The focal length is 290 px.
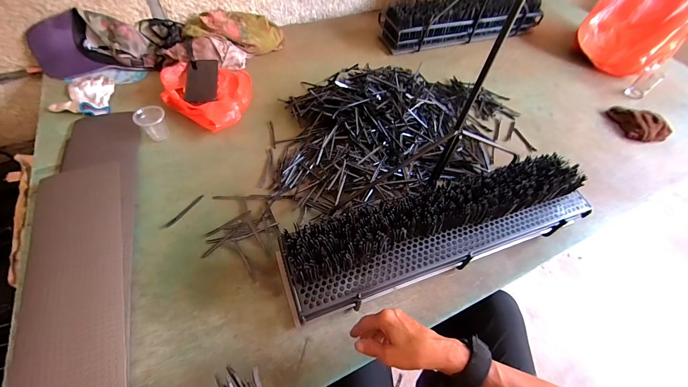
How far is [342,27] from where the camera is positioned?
1.07 meters

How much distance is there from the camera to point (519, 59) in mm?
875

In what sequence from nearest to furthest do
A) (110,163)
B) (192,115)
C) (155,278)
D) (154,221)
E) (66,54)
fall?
(155,278) → (154,221) → (110,163) → (192,115) → (66,54)

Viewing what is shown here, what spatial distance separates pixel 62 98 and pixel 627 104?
1521 millimetres

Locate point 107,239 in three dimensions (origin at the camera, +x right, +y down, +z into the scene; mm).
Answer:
(-436, 85, 543)

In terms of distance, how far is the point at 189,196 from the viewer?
636 millimetres

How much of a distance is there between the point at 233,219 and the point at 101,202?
26.0 cm

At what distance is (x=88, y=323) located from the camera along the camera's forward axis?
0.46 m

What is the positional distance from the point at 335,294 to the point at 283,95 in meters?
0.59

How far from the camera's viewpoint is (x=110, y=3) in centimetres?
82.4

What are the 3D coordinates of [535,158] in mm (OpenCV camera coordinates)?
(387, -71, 595)

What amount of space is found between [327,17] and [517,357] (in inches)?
46.17

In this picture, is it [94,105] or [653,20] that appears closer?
[94,105]

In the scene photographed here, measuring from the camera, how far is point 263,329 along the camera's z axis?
0.49 metres

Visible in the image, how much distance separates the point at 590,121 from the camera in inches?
31.62

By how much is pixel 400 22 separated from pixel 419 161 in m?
0.50

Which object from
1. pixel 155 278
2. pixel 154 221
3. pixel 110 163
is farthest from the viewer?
pixel 110 163

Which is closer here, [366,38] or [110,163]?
[110,163]

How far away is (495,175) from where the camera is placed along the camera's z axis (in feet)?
1.82

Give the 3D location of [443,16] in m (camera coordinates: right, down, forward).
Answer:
(0.312, -0.553, 0.922)

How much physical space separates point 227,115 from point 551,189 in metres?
0.71

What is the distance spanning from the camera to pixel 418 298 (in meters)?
0.53

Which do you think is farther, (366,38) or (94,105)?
(366,38)
